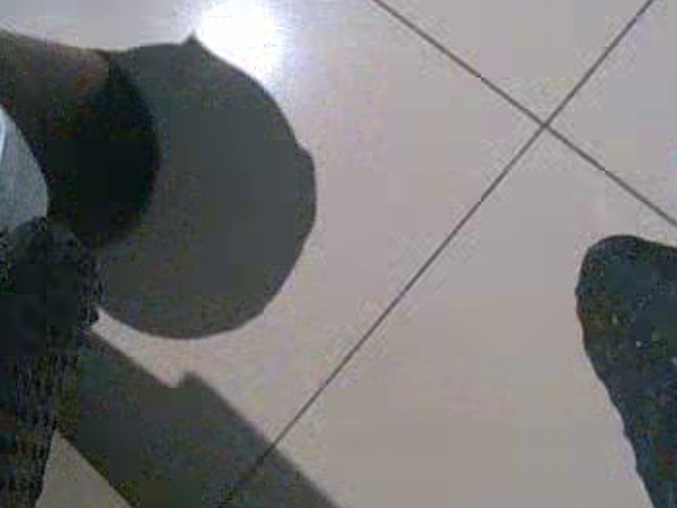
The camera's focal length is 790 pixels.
Where along the depth axis is pixel [600, 326], counting from the camera? Roughly is fine.
102 millimetres
Distance of pixel [573, 39] from the lens? Roughly is fine.
663 millimetres
Find the distance between pixel [513, 375] and the camera. Roughly is fine.
720 millimetres
please estimate depth for pixel [567, 190]
Roughly is fine.
683 millimetres
what depth is pixel [402, 190] at
Roughly is fine.
721 millimetres
